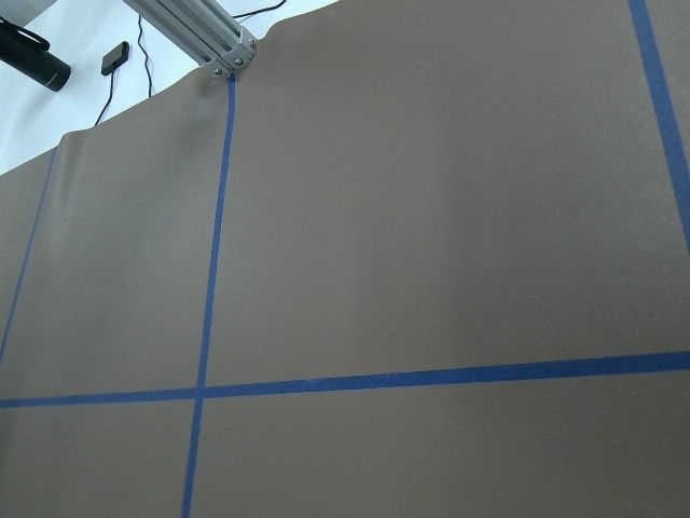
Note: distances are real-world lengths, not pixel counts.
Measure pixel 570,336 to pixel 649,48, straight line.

8 inches

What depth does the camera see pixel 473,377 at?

13 inches

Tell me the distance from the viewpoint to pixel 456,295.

14 inches

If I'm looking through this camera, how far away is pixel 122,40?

41 inches

